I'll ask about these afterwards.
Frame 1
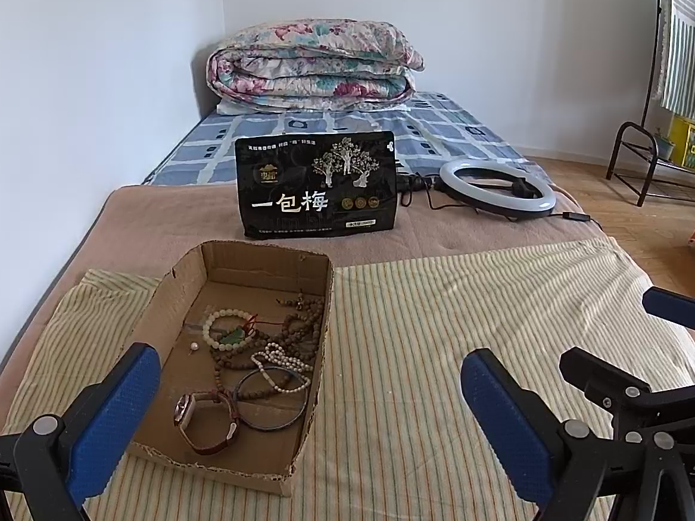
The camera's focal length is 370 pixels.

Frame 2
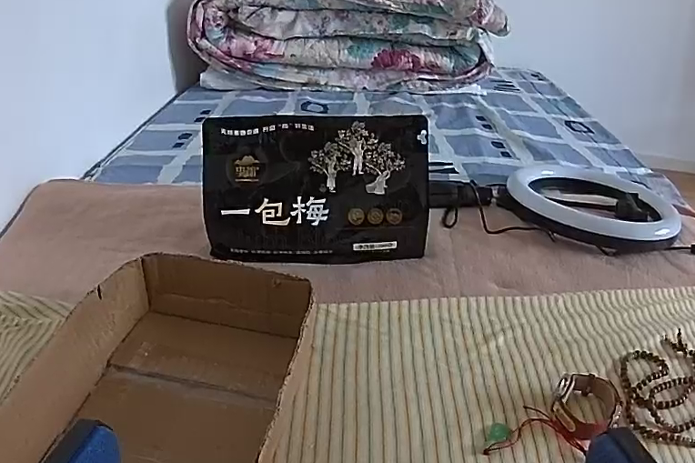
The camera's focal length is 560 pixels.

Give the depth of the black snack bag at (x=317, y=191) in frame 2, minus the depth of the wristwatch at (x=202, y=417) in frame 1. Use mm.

282 mm

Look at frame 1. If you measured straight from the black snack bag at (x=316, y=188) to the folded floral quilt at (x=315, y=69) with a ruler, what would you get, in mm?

~799 mm

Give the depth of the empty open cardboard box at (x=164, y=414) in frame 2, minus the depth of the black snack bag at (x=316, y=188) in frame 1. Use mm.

-146 mm

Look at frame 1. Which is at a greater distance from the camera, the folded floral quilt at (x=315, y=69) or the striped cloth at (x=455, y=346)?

the folded floral quilt

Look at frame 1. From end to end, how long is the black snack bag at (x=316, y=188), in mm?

~237 mm

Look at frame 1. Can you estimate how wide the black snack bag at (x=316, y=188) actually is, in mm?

~153 mm

